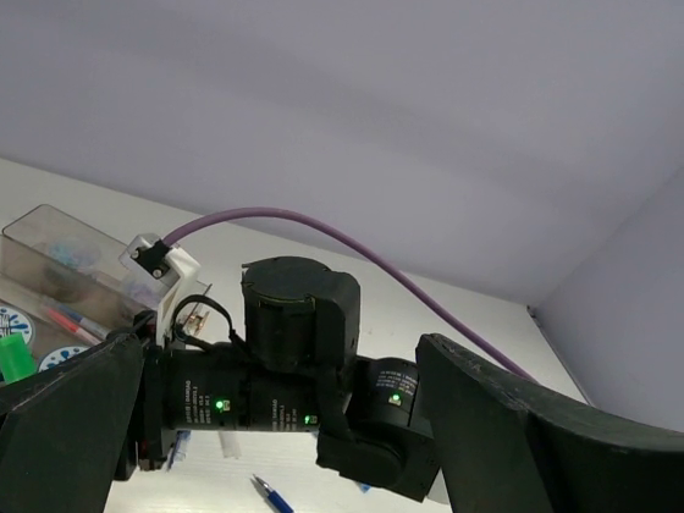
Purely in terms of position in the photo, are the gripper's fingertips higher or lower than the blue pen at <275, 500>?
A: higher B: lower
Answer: A: higher
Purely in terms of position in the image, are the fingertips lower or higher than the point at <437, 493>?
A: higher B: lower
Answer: A: higher
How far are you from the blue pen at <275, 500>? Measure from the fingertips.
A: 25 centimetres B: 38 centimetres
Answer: B: 38 centimetres
